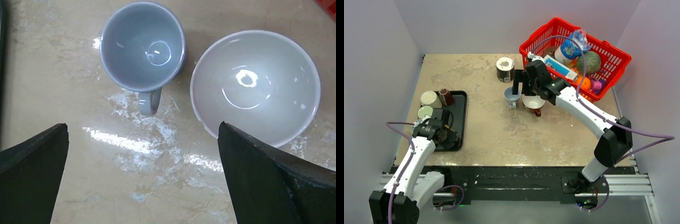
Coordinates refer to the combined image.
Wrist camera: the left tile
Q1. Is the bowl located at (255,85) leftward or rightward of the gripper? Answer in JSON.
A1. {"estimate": "right"}

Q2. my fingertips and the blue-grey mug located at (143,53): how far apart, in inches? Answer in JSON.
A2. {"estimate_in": 7.3}

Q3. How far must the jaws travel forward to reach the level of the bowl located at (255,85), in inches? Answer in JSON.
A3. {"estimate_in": 4.8}

